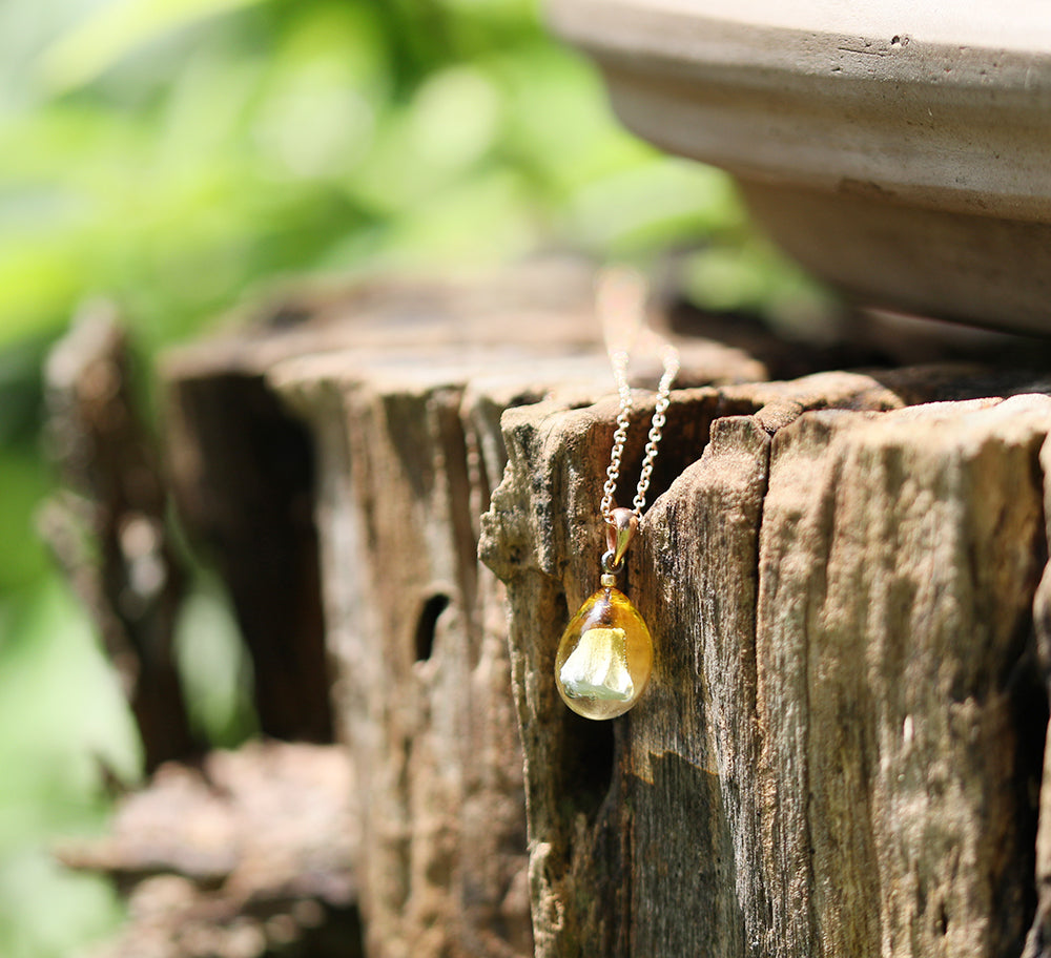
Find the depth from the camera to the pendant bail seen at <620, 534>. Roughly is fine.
Approx. 10 inches

